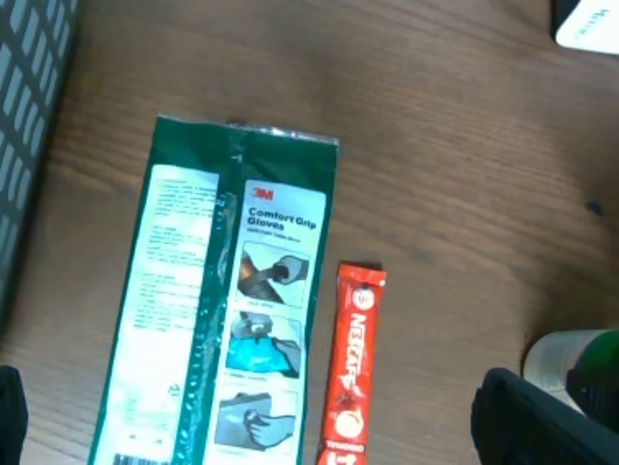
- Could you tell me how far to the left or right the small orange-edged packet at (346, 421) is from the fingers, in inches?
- About 2.6 in right.
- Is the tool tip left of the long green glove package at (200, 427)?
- Nope.
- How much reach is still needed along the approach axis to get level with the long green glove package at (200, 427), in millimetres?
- About 174 mm along the axis.
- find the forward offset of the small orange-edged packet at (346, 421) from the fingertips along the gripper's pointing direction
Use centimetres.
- 18.5 cm from the fingertips.
